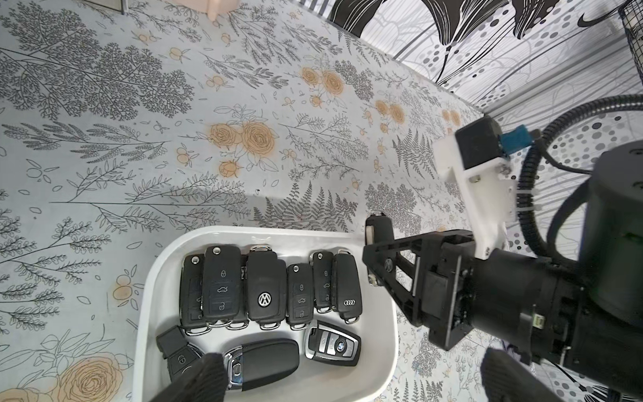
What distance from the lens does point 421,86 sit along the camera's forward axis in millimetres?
595

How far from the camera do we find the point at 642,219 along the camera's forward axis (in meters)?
0.089

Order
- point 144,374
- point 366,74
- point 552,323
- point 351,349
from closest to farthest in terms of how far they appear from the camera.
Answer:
point 552,323 → point 144,374 → point 351,349 → point 366,74

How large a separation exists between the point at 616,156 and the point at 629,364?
0.095 metres

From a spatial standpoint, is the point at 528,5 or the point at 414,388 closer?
the point at 414,388

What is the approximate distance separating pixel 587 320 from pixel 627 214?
0.067 meters

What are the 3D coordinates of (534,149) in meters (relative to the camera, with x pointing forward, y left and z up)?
(0.165, -0.142, 0.032)

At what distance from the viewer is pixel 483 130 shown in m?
0.181

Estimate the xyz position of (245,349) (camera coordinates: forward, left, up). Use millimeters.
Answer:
(276, 75, -140)

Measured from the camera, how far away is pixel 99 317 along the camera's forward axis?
24.2 cm

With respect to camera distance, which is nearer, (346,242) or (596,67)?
(346,242)

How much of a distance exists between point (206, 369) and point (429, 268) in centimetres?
14.5

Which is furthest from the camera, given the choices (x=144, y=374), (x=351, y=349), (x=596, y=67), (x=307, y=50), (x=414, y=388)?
(x=596, y=67)

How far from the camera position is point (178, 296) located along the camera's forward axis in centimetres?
26.8

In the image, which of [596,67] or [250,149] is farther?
[596,67]

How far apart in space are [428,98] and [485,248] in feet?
1.645

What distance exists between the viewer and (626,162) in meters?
0.107

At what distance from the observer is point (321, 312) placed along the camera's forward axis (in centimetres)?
33.2

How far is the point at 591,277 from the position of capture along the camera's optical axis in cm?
11.6

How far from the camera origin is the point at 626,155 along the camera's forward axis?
110 millimetres

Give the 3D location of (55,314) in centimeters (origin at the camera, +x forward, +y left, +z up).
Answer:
(23.1, 20.7, -8.3)

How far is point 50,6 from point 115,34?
0.047 metres

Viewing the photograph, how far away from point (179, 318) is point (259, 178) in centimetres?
16.2
